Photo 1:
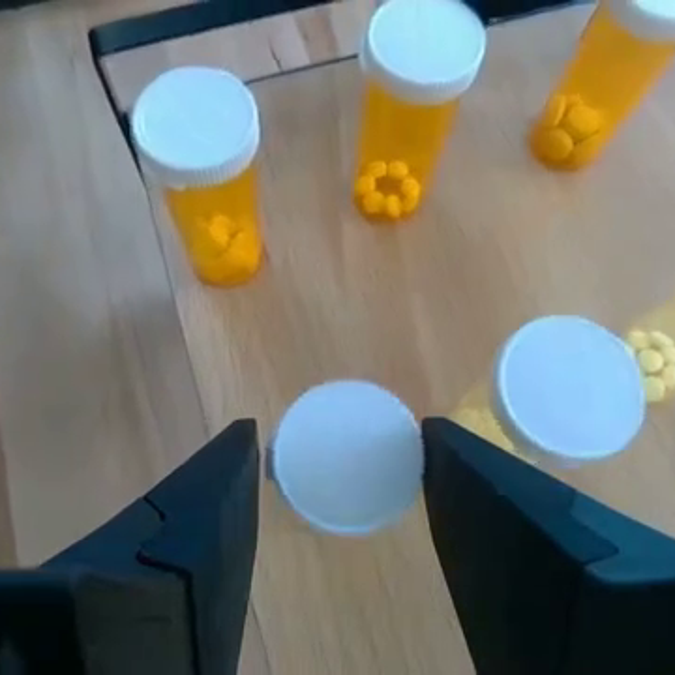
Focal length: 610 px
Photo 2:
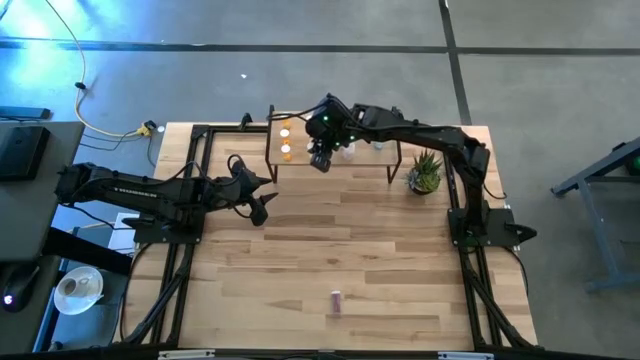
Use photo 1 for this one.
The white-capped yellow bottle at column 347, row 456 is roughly 26mm across.
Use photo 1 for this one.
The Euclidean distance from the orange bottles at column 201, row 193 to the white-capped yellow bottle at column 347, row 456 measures 65mm.
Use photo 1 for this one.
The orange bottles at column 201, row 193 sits 131mm from the camera.
